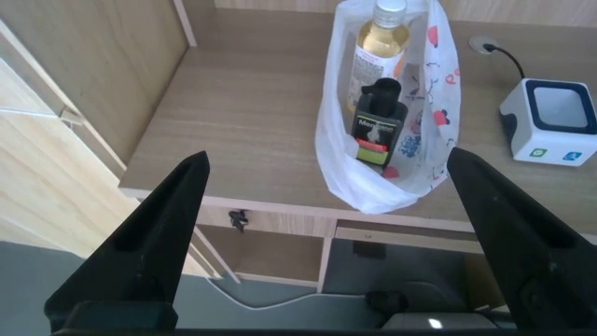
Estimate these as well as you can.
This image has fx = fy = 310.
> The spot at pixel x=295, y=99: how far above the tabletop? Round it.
~0.00 m
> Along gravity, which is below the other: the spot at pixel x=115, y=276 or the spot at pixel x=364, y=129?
the spot at pixel x=364, y=129
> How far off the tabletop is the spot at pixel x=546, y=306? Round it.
~0.30 m
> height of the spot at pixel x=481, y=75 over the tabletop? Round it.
~0.00 m
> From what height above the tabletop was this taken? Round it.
~0.38 m
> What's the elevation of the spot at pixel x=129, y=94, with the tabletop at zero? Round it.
~0.05 m
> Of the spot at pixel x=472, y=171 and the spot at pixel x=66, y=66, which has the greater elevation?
the spot at pixel x=472, y=171
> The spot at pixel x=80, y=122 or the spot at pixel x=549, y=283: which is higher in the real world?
the spot at pixel x=549, y=283
